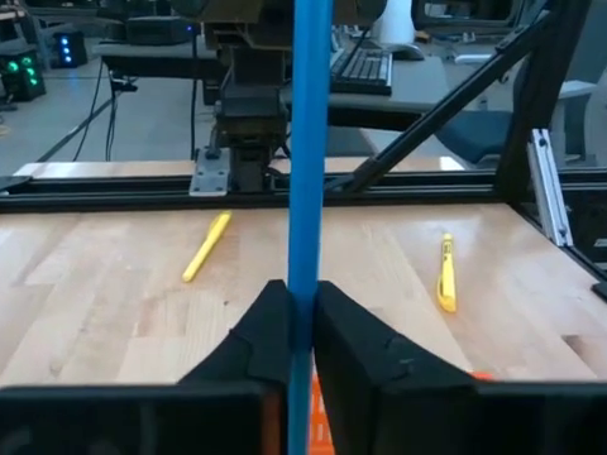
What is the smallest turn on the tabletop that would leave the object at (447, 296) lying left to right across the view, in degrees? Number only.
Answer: 74
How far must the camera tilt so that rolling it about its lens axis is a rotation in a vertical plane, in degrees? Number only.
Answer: 32
